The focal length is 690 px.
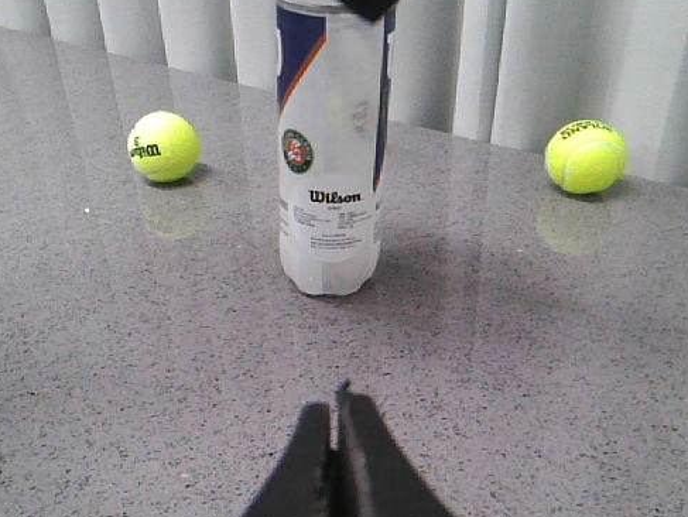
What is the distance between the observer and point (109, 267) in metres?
0.552

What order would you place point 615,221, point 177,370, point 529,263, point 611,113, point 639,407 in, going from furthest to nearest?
point 611,113 → point 615,221 → point 529,263 → point 177,370 → point 639,407

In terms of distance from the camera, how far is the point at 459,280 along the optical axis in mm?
530

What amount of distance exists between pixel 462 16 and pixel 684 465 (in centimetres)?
51.4

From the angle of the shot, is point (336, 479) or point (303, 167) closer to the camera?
point (336, 479)

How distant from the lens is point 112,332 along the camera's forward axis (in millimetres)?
479

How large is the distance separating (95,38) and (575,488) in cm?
104.4

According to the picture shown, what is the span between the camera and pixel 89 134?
2.644 ft

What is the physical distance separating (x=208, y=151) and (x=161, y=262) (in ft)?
0.755

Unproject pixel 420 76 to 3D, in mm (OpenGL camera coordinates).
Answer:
(87, 207, -799)

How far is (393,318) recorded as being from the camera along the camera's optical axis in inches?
19.27

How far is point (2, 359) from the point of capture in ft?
1.495

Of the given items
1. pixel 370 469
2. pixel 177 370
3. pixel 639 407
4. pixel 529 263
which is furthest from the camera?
pixel 529 263

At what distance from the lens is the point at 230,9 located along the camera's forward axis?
3.017ft

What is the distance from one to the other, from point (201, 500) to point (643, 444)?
24.0cm

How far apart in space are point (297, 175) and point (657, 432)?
263mm

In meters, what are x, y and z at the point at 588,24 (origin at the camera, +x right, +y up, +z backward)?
(0.232, 0.223, -0.675)

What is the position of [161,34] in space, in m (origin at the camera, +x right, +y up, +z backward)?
(-0.274, 0.337, -1.045)

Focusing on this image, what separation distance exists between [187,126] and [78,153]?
0.538 ft

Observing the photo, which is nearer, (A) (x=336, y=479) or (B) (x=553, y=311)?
(A) (x=336, y=479)

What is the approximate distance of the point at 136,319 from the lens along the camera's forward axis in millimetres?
492

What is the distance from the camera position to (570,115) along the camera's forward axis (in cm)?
72.6

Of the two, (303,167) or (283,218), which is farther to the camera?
(283,218)
